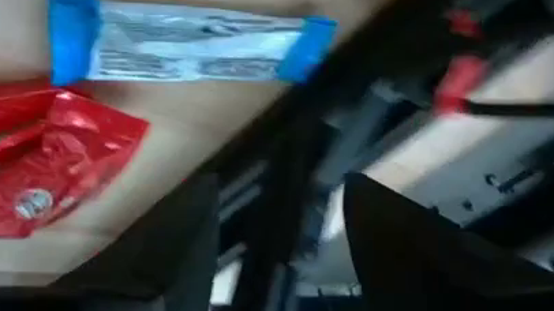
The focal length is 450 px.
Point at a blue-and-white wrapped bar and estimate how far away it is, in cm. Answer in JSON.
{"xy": [187, 40], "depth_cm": 15.0}
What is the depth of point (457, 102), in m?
0.20
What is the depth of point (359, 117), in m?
0.19
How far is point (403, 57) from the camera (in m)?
0.18
